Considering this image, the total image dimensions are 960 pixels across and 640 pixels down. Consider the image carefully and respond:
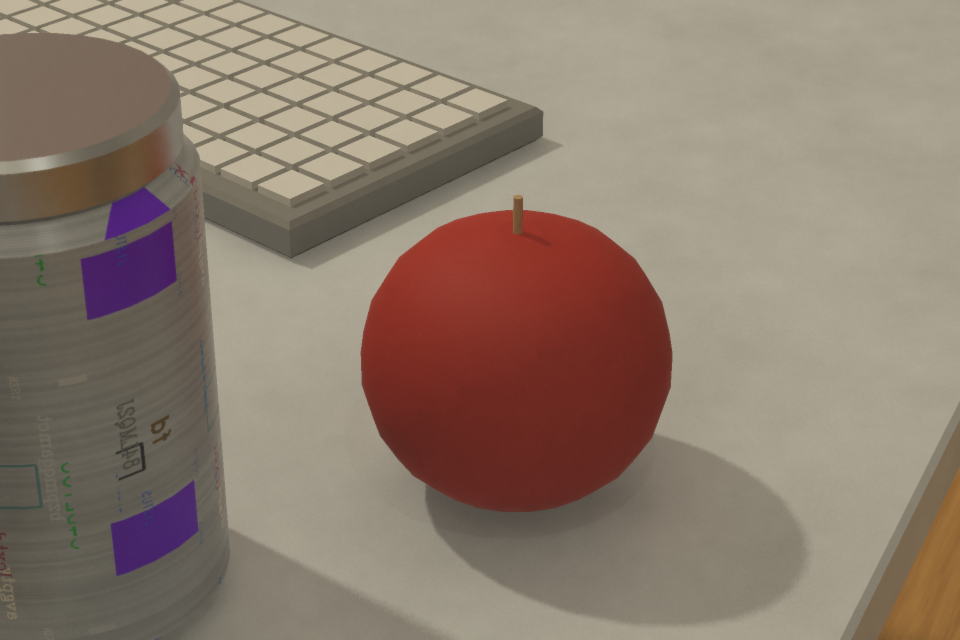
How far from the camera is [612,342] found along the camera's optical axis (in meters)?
0.500

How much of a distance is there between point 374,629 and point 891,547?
5.54 inches

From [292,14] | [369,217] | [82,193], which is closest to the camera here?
[82,193]

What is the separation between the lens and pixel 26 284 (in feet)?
1.386

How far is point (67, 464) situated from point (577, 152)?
33.2 centimetres

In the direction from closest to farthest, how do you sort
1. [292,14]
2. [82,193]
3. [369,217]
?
1. [82,193]
2. [369,217]
3. [292,14]

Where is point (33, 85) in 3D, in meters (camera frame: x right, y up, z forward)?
(-0.101, 0.053, 0.448)

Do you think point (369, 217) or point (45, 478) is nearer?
point (45, 478)

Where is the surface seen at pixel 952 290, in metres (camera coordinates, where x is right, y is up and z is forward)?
(0.154, 0.010, 0.646)

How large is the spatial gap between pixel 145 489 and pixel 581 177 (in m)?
0.296

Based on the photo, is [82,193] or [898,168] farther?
[898,168]

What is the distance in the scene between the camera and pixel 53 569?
1.509 feet

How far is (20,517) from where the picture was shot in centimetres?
45.2

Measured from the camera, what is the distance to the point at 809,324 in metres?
0.627

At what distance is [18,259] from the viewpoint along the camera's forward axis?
41.9cm

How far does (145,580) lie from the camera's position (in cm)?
47.3

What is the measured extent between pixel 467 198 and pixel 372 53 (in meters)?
0.102

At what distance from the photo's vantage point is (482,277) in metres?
0.501

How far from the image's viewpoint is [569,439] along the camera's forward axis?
49.9 centimetres

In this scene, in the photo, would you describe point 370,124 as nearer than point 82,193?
No

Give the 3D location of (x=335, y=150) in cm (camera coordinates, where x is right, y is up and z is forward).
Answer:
(-5.1, 6.0, 70.3)

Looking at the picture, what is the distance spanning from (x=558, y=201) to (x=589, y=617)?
234 millimetres

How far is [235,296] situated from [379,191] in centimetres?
7.2
